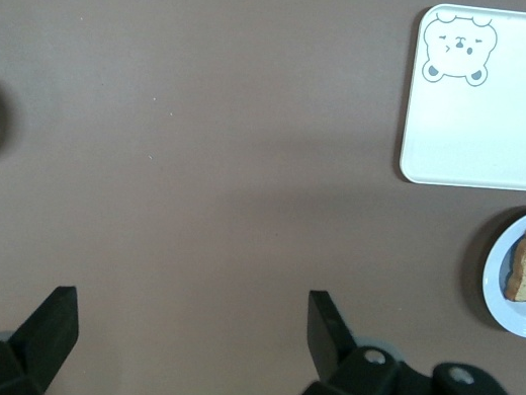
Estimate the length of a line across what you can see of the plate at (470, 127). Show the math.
Physical span ~ 26.7 cm
Edges: (468, 185), (480, 8)
Span in pixels = sqrt((480 - 468)**2 + (185 - 8)**2) = 177 px
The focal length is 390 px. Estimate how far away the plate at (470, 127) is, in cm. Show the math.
Depth = focal length * physical span / span in pixels = 390 * 26.7 / 177 = 58.8 cm
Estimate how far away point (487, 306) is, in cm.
65.3
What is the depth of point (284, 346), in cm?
63.8
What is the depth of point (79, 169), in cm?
57.6
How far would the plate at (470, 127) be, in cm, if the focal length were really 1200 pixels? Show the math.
Depth = focal length * physical span / span in pixels = 1200 * 26.7 / 177 = 181.0 cm
